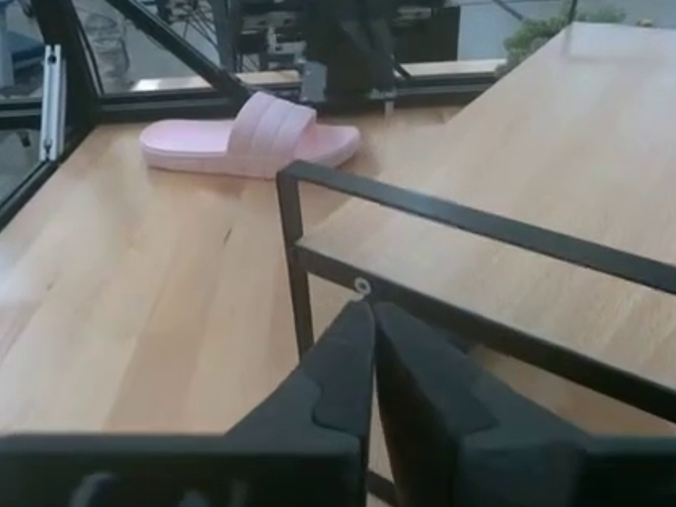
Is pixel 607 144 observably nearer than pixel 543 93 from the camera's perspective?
Yes

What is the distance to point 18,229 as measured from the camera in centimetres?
51.2

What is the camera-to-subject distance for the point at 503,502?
51mm

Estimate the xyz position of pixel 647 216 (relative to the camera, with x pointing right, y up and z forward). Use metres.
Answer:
(0.126, 0.015, 0.216)

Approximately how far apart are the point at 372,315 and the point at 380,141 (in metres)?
0.546

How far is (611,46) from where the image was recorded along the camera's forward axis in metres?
0.405

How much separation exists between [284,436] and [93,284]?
0.425m

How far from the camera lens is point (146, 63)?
2.588ft

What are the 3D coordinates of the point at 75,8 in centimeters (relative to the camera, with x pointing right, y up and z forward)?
(-33.7, 31.4, 66.4)

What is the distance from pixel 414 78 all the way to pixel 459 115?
46.8 centimetres

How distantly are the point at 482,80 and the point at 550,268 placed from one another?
0.603 meters

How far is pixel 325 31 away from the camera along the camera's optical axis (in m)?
0.425

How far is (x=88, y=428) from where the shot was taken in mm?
320

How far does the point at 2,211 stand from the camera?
0.537 m

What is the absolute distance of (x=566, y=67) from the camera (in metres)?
0.373

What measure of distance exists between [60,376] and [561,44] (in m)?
0.445

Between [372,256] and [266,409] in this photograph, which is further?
[372,256]

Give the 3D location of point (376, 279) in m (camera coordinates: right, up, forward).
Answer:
(0.014, -0.009, 0.194)

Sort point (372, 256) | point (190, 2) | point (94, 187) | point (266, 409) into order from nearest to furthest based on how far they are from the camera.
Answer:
point (266, 409) < point (372, 256) < point (94, 187) < point (190, 2)

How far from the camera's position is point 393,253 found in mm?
204

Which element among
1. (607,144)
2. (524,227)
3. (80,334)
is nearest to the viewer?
(524,227)

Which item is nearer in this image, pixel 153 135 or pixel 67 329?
pixel 67 329

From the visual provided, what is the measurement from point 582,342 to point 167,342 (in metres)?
0.292
